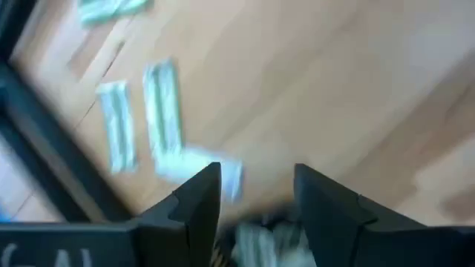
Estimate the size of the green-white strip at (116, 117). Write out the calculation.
Physical size ≈ 9.5 cm
Endpoints: (111, 83), (126, 170)
Apparent size = √((126 − 111)² + (170 − 83)²) = 88 px
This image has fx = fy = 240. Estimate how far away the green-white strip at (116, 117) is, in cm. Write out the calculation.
Depth = focal length × physical size / apparent size = 240 × 9.5 / 88 = 25.9 cm
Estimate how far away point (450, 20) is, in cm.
15.5
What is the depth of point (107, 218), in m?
0.26
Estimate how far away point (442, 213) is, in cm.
17.0
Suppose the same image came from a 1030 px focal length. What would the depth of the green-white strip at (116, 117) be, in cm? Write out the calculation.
Depth = focal length × physical size / apparent size = 1030 × 9.5 / 88 = 111.2 cm
